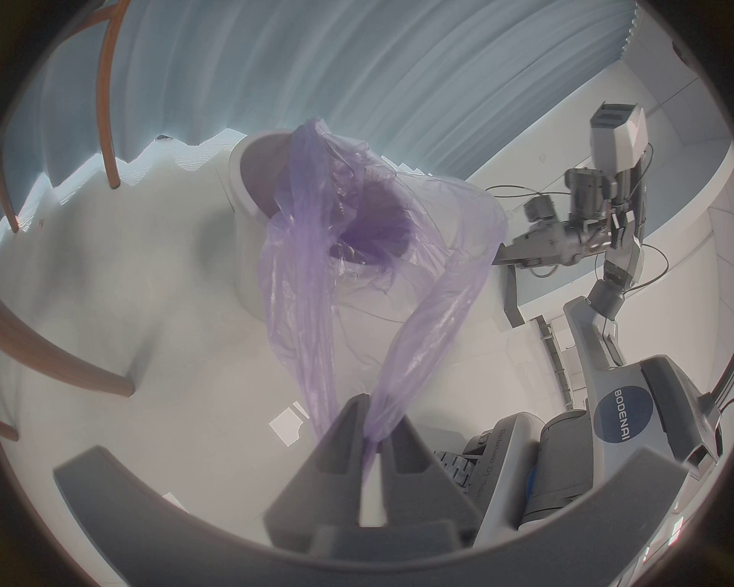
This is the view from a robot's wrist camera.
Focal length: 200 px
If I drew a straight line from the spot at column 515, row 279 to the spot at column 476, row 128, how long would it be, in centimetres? Roughly 116.5 cm in a straight line.
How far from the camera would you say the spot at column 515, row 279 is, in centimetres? The depth is 137.3 cm.
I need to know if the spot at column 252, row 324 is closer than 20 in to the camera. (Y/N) Y
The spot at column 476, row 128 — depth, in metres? Approximately 0.967 m.
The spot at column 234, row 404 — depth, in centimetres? I'd say 23.4 cm.
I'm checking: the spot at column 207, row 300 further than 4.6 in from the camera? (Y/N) Y
